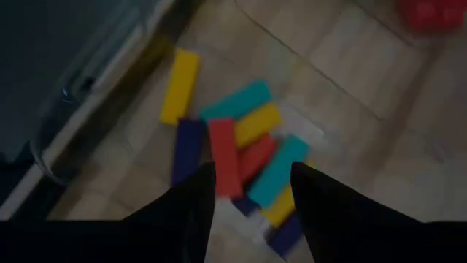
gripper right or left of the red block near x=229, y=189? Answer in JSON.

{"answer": "right"}

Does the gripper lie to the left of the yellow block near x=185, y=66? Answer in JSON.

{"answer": false}

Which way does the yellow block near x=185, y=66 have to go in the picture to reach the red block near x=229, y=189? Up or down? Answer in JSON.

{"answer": "down"}

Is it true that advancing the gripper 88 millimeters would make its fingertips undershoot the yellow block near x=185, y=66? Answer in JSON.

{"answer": true}

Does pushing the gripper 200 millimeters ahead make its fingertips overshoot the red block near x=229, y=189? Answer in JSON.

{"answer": true}

